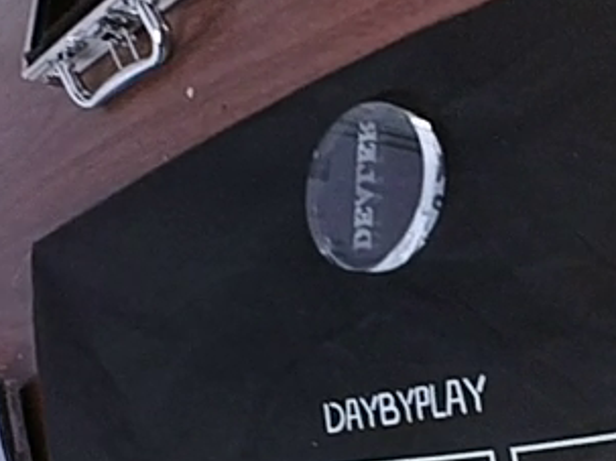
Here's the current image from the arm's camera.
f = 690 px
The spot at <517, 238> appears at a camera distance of 202 millimeters.
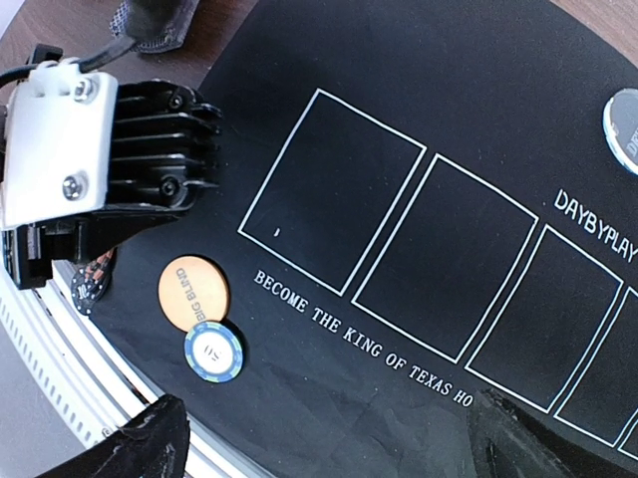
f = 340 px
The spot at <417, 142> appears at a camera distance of 179 millimeters.
